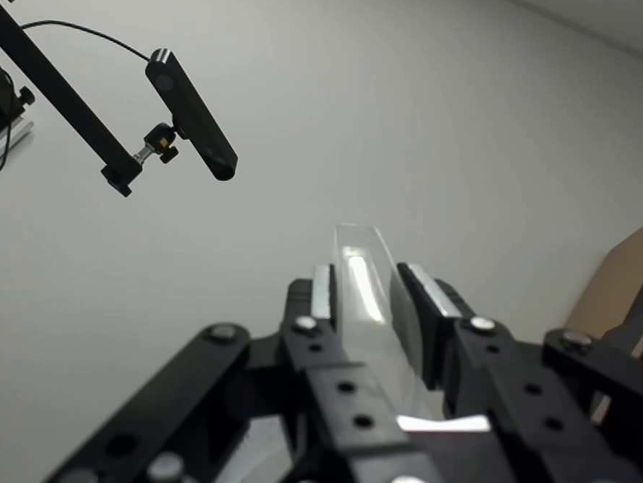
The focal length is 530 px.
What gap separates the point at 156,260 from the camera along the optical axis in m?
1.486

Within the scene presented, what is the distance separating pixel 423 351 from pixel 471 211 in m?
1.565

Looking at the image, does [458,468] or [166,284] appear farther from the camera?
[166,284]

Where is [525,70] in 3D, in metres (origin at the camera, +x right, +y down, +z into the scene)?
(0.652, -0.551, 1.797)

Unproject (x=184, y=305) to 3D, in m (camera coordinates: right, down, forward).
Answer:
(-0.387, 0.182, 1.475)

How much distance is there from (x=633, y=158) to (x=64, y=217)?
174.2cm

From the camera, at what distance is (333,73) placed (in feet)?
5.567

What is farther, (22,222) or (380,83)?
(380,83)

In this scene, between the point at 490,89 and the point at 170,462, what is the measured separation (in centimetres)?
184.2

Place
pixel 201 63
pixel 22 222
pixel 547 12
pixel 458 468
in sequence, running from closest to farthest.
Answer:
pixel 458 468, pixel 22 222, pixel 201 63, pixel 547 12

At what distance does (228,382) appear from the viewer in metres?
0.109

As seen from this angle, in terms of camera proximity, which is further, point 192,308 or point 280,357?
point 192,308

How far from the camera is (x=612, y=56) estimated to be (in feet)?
6.063

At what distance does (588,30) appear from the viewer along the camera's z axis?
6.061 ft

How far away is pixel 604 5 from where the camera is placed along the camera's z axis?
1.747 m

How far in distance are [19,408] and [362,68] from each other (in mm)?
1418

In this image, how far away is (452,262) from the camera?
5.280ft

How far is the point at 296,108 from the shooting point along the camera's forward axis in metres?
1.650

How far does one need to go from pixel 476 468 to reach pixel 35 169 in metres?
1.667

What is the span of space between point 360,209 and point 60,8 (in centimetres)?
113.3

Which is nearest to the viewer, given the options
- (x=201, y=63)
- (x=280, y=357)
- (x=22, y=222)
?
(x=280, y=357)

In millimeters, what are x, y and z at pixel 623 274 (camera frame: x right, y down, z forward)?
(744, 82, 1416)

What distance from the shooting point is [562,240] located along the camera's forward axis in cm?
167.7
